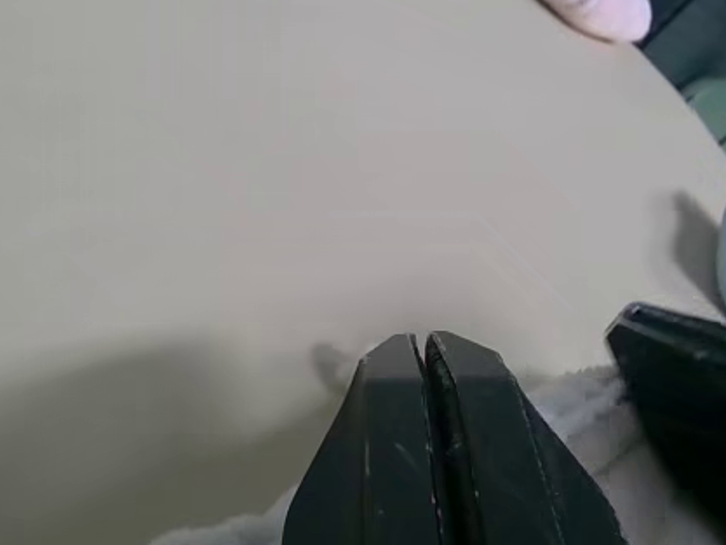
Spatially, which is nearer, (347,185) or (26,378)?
(26,378)

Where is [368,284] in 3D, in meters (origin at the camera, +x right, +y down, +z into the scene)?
(0.001, 0.003, 0.159)

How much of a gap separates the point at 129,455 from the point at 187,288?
37 mm

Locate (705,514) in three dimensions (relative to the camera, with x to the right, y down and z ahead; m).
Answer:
(0.067, 0.048, 0.132)

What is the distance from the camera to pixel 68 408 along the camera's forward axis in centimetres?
9.5

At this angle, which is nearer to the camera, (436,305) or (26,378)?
(26,378)

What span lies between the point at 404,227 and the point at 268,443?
0.287ft

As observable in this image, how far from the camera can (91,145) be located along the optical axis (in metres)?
0.13

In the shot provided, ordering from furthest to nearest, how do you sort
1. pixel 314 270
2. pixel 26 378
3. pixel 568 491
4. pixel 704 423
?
pixel 314 270 → pixel 704 423 → pixel 26 378 → pixel 568 491

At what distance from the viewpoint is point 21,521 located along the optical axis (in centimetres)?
8.0

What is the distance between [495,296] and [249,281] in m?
0.08

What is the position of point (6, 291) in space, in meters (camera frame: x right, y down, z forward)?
(-0.054, 0.003, 0.102)

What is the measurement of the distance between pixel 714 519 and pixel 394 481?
98 millimetres

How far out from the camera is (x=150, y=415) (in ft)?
0.34

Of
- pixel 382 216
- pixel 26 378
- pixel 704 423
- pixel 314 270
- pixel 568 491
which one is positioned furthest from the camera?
pixel 382 216

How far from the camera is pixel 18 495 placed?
0.270 ft

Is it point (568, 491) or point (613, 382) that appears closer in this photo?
point (568, 491)

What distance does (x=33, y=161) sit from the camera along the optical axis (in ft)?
0.40

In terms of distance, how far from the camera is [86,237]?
117 millimetres

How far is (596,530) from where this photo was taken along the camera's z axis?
2.49 inches

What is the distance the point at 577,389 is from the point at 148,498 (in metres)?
0.08

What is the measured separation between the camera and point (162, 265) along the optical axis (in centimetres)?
12.4
